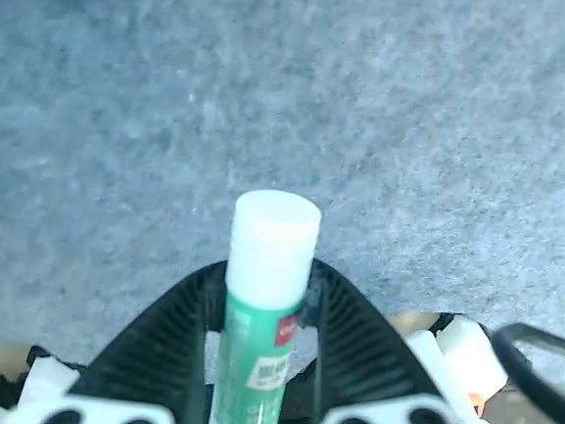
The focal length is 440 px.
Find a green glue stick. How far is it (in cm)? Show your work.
Pixel: (258, 276)
Edge pixels: (227, 304), (297, 316)
Size in the image = sqrt((297 - 227)^2 + (316 - 304)^2) = 71 px
Physical size ≈ 1.8 cm
Distance from the camera = focal length * physical size / size in the image = 440 * 1.8 / 71 = 11.2 cm
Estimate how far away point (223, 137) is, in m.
0.178
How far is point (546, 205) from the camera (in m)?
0.213
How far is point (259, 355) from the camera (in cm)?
11.6
